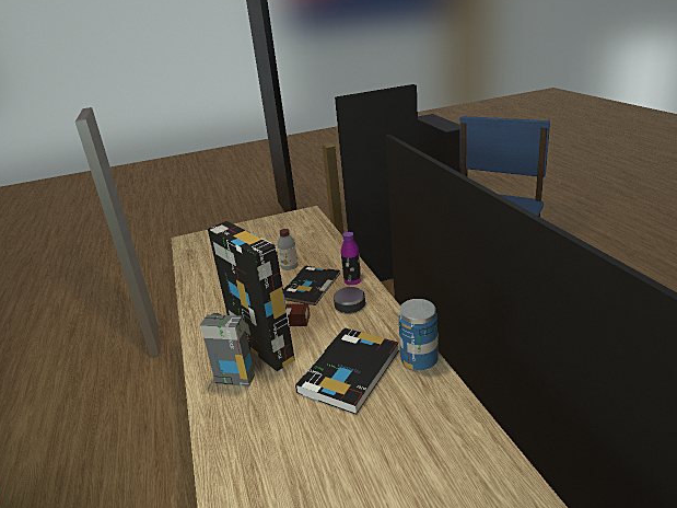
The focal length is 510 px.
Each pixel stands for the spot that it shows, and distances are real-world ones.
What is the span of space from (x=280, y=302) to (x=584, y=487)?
915 mm

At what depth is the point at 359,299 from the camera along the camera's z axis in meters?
1.35

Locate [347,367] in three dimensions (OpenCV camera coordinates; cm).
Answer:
(1.9, 25.0, 114.5)

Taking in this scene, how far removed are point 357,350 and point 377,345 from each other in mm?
51

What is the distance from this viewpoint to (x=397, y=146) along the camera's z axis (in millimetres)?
1914

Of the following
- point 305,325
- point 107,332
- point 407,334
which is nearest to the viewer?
point 407,334

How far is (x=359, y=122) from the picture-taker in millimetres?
2376

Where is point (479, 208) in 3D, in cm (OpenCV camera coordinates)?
(40.7, -13.1, 146.6)

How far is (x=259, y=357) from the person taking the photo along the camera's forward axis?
1237mm

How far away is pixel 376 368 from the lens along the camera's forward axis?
1.13 metres

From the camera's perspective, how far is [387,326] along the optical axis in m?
1.30

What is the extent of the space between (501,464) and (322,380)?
39.1 cm

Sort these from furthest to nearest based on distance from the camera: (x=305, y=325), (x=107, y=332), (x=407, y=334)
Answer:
(x=107, y=332)
(x=305, y=325)
(x=407, y=334)

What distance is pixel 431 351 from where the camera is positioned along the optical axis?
112.5 cm

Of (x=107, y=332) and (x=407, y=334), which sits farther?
(x=107, y=332)

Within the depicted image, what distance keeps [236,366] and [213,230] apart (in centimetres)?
30.6

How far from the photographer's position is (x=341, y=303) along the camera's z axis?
134.9 centimetres

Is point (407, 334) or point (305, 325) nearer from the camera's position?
point (407, 334)

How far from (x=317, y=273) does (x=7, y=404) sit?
64.74 inches

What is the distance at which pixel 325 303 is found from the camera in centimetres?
141.4

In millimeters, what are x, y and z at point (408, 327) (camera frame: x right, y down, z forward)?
(149, 157, 1096)

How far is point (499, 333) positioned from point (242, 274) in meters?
0.83
